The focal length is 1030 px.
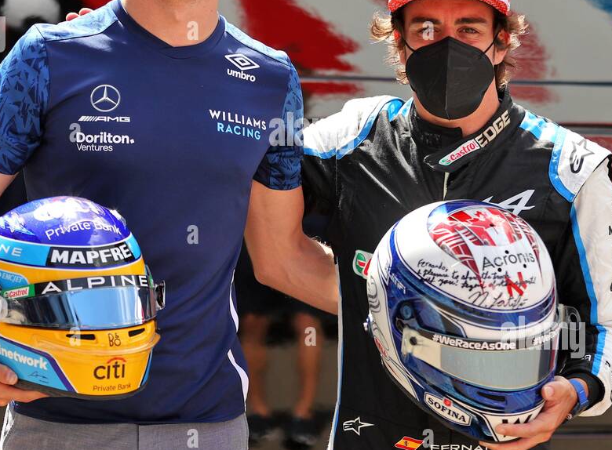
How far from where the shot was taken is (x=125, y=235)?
2.24 m

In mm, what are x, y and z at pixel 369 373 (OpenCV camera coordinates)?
(160, 370, 2585)

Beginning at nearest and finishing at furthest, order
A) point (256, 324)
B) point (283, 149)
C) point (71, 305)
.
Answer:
point (71, 305), point (283, 149), point (256, 324)

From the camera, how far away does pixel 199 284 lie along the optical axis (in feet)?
7.98

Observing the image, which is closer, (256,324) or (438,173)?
(438,173)

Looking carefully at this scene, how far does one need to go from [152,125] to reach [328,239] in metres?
0.59

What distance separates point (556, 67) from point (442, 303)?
1.35m

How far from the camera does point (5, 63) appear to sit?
93.2 inches

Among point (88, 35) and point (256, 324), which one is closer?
point (88, 35)

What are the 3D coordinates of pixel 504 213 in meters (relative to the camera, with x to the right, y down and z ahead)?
(0.46, -0.03, 2.36)

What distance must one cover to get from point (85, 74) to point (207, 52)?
0.31 meters

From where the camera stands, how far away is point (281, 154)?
2580mm

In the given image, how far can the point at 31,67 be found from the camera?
2339 millimetres

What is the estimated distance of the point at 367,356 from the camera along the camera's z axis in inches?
102

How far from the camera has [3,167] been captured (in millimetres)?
2342

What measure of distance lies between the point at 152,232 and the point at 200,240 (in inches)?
4.5

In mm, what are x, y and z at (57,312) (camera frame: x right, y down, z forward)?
(-526, 185, 2190)

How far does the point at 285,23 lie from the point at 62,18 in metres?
0.71

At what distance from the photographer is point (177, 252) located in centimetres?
240

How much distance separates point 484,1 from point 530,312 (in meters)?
0.78

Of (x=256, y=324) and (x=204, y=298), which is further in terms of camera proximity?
(x=256, y=324)

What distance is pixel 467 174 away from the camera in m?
2.53

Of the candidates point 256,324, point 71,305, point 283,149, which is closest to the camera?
point 71,305
